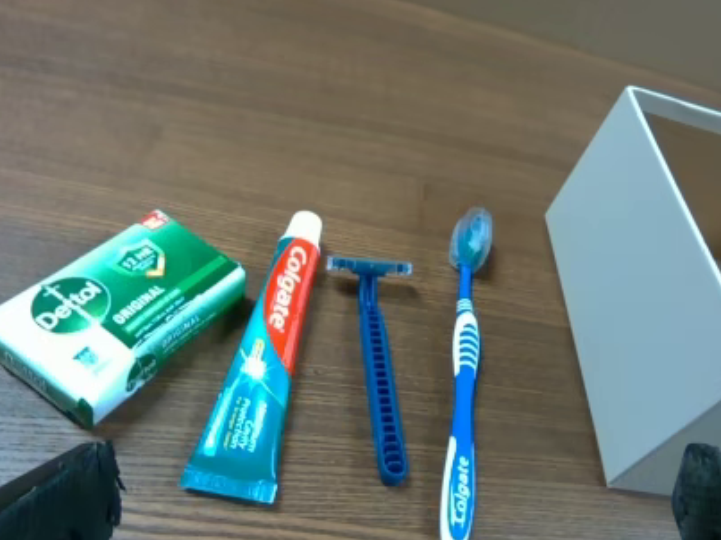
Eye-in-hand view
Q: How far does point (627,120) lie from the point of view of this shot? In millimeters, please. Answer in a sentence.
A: The camera sees point (627,120) at a depth of 296mm.
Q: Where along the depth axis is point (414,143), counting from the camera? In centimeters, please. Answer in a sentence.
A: From where the picture was taken, point (414,143) is about 40.5cm away.
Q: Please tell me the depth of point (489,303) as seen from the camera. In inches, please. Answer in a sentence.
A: Measured from the camera, point (489,303) is 12.6in away.
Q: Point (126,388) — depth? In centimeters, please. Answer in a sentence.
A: From the lens, point (126,388) is about 22.5cm away.
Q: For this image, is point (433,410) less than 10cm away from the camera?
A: no
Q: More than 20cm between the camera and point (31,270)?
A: yes
